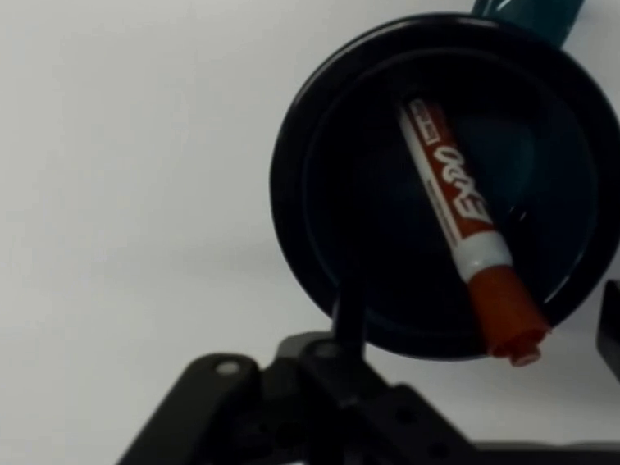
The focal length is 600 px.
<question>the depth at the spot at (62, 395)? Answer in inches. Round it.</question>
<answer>That's 13 inches.</answer>
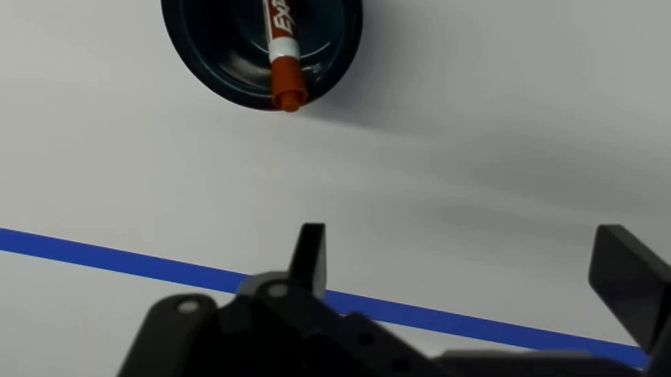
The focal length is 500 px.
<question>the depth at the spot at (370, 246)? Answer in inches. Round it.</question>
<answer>That's 17 inches.</answer>
